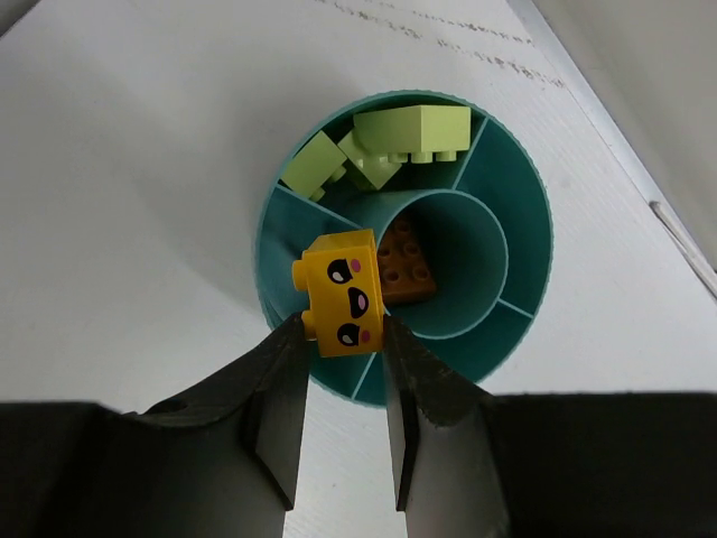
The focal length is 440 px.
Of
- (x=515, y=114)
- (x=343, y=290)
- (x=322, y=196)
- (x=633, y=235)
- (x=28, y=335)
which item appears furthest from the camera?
(x=633, y=235)

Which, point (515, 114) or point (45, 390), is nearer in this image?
point (45, 390)

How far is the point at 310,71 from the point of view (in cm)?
26.5

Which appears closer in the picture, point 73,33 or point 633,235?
point 73,33

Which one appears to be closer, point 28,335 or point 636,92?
point 28,335

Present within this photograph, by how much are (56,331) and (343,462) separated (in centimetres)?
20.3

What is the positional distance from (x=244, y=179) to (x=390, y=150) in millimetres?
111

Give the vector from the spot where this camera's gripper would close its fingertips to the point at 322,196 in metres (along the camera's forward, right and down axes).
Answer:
(0.065, -0.014, -0.055)

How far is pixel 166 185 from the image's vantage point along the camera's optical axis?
0.830 ft

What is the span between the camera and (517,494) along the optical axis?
0.097ft

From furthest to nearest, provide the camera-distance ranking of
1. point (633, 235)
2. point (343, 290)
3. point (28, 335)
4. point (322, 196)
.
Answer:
point (633, 235) → point (28, 335) → point (322, 196) → point (343, 290)

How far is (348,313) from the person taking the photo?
12.9 centimetres

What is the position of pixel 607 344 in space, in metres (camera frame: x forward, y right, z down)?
(0.368, 0.208, 0.059)

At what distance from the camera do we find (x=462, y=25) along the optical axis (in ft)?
0.940

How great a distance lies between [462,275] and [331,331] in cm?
9.8

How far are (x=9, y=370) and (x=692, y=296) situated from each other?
0.516m

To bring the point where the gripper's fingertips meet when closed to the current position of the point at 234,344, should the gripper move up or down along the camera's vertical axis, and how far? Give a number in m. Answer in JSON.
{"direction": "down", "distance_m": 0.028}

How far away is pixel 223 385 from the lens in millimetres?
86

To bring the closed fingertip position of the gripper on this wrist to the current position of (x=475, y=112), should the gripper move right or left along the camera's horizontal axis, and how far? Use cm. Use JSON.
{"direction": "right", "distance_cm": 5.6}

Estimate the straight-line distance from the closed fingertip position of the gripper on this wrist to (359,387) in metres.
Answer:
0.062

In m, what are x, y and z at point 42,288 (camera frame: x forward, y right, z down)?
(0.244, -0.180, 0.007)

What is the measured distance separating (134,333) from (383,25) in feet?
0.798

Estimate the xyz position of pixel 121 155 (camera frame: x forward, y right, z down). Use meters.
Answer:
(0.244, -0.135, -0.067)

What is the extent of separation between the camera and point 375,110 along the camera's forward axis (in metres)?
0.203

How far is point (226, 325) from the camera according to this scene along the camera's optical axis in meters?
0.276

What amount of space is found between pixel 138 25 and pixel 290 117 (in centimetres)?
9.3

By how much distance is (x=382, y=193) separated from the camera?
8.29 inches
